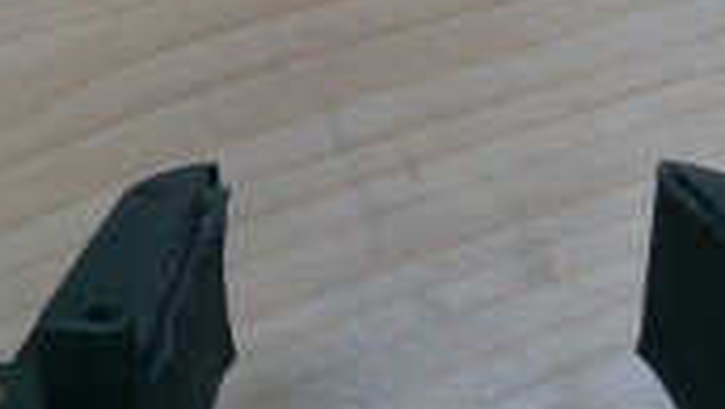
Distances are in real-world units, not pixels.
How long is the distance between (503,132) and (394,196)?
21mm

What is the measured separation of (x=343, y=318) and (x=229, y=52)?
5.3 centimetres

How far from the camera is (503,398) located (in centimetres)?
12.5

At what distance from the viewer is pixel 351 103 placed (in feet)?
0.492

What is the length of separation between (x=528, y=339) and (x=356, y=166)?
3.8 centimetres

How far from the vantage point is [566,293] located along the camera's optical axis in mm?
133

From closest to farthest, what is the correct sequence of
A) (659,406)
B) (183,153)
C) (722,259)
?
(722,259)
(659,406)
(183,153)

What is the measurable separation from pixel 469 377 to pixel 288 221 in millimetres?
36

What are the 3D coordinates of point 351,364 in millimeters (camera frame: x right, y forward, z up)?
(-2, 128, -22)

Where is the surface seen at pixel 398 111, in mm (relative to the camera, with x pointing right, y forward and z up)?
(6, 149, 15)

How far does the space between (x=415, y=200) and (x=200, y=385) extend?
0.061 meters

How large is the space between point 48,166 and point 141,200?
6.2 centimetres

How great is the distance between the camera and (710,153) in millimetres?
144

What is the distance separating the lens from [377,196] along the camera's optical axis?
0.141 meters

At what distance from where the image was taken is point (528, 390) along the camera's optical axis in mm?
126

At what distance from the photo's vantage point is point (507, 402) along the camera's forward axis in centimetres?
12.5

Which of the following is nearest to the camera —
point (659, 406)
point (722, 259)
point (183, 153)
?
point (722, 259)

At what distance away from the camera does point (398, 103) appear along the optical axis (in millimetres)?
150

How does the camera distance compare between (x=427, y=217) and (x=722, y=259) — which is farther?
(x=427, y=217)

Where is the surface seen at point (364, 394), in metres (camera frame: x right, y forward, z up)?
(0.000, 0.126, -0.026)

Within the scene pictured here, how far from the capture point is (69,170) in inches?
5.71
